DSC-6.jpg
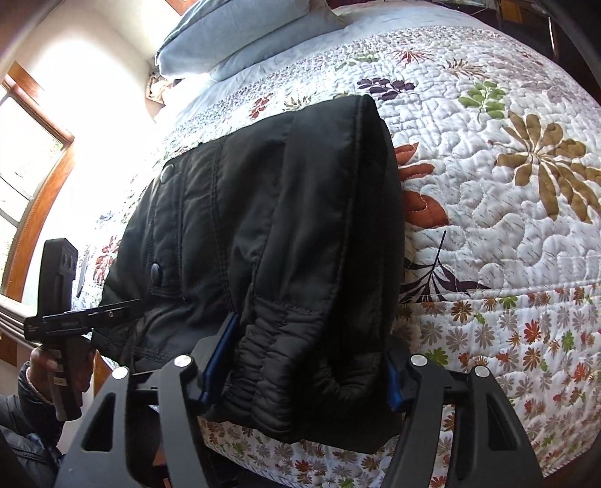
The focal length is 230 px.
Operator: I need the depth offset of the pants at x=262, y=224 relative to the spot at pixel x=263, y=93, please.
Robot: Approx. -0.33 metres
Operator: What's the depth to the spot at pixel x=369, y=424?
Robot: Approx. 0.08 metres
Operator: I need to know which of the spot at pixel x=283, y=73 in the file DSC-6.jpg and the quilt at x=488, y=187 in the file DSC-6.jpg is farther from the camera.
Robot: The spot at pixel x=283, y=73 in the file DSC-6.jpg
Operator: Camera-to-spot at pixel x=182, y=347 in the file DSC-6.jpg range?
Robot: Approx. 0.13 metres
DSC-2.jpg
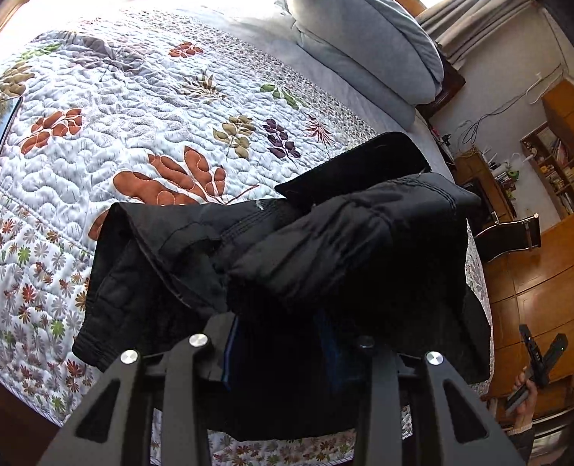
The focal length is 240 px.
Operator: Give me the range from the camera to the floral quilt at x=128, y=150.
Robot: Approx. 0.18 metres
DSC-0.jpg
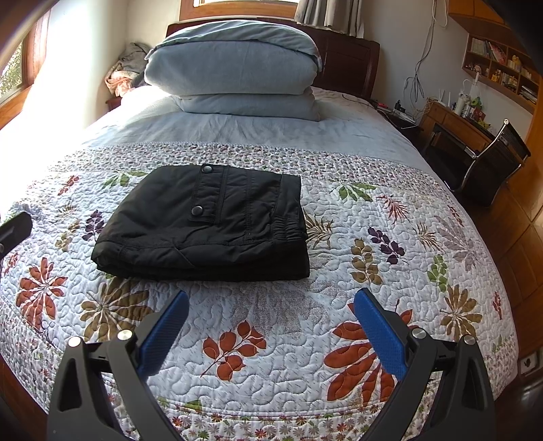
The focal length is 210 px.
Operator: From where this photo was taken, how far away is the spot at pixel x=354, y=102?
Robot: Approx. 1.11 metres
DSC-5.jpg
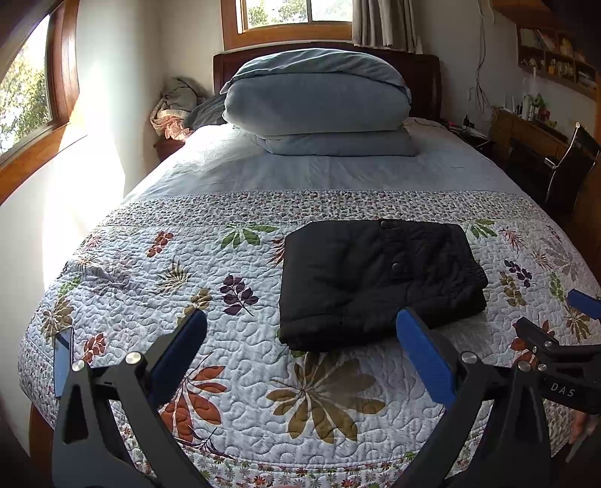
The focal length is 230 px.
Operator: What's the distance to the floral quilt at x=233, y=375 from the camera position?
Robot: Approx. 0.27 metres
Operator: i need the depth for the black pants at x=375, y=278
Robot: Approx. 0.33 metres
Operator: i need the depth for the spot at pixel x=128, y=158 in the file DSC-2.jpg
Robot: Approx. 0.18 metres
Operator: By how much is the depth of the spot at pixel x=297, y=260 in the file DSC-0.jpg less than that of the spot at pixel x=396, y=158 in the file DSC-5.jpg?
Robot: 0.52 metres
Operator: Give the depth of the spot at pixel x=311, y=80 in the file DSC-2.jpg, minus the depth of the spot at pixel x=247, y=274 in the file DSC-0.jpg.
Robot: 0.30 metres
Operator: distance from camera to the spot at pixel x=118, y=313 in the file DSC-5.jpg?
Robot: Approx. 0.33 metres
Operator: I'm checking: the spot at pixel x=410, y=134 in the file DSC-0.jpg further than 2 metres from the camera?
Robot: Nope
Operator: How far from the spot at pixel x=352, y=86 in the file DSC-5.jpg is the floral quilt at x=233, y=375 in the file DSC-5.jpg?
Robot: Approx. 0.89 metres
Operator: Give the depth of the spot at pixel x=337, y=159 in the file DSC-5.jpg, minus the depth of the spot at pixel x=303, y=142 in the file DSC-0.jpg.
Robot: 0.18 metres
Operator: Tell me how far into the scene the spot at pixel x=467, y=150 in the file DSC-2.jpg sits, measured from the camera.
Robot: Approx. 1.73 metres
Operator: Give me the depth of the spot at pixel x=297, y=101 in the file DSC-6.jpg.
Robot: Approx. 0.30 metres
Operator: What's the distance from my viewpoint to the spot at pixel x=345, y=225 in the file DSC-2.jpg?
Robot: Approx. 0.08 metres
